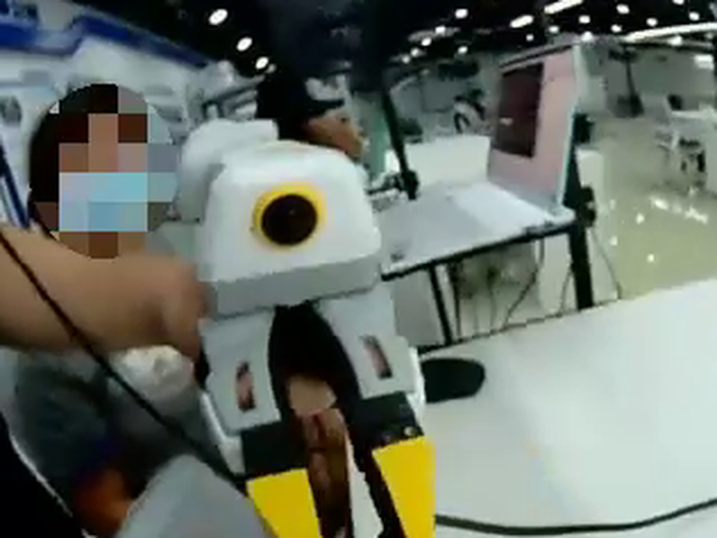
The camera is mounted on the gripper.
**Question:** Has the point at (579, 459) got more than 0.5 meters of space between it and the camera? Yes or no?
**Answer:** No

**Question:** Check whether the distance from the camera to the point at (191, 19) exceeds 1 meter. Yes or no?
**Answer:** Yes

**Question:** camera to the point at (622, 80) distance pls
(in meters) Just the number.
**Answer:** 4.87

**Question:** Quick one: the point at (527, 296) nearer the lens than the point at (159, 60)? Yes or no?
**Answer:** Yes

